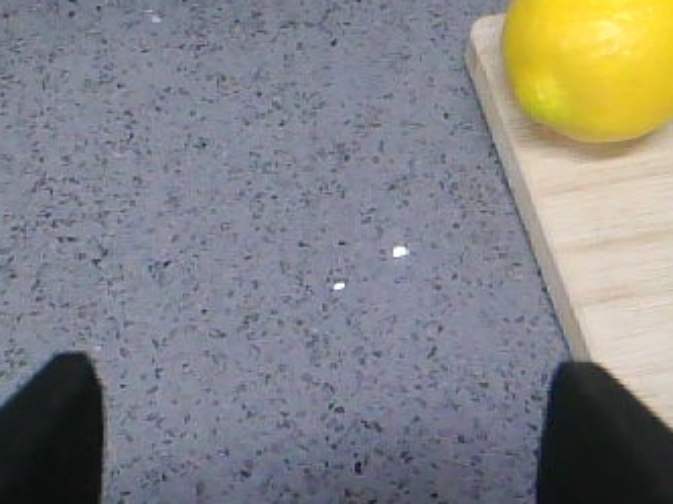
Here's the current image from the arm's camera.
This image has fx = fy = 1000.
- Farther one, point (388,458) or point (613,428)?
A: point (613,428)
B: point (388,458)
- B
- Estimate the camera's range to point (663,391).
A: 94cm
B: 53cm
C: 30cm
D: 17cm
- C
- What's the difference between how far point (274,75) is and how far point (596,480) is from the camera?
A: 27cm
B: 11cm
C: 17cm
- A
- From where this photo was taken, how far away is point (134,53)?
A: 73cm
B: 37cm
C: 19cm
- B
